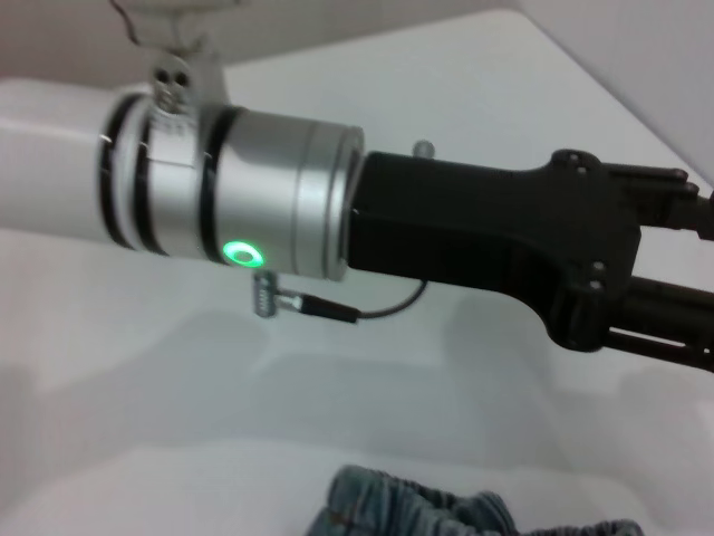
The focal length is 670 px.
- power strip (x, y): Not in this picture.
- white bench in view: Y.
